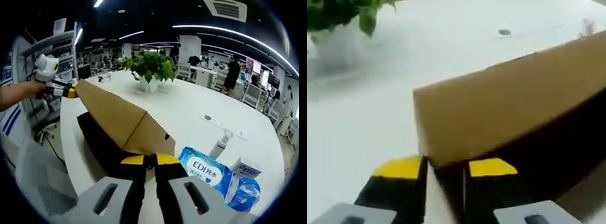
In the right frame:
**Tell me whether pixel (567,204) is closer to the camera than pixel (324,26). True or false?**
true

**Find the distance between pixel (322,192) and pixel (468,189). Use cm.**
about 29.3 cm

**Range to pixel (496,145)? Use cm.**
about 10.7 cm

